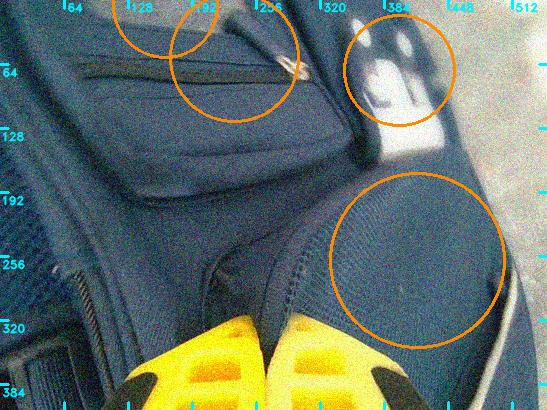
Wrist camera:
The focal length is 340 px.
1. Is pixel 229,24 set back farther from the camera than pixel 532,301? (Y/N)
N
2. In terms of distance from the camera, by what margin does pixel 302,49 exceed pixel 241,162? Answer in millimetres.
By about 51 mm.
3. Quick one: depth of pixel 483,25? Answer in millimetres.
About 467 mm.
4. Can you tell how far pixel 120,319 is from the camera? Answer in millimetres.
Pixel 120,319 sits about 88 mm away.
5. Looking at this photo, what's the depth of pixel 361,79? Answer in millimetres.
Maybe 187 mm.
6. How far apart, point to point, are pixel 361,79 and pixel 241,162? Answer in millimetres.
Estimated: 99 mm.
